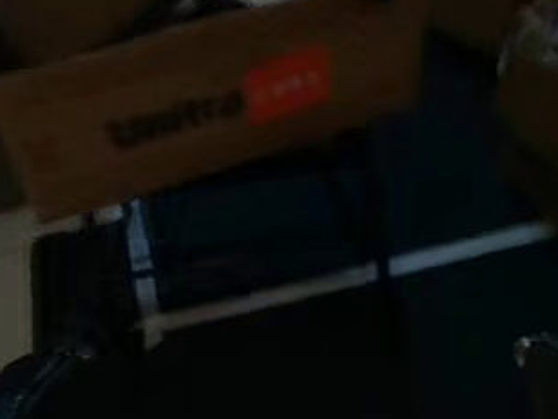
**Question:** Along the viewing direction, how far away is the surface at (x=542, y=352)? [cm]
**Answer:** 10.3 centimeters

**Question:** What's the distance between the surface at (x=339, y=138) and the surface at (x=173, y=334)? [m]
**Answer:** 0.452 meters

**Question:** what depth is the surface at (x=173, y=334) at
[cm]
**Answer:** 116.4 centimeters

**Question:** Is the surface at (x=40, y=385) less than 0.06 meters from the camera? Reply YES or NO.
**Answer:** NO

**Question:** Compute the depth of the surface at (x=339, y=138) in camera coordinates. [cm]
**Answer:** 90.6 centimeters

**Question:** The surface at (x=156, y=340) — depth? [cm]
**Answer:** 116.0 centimeters

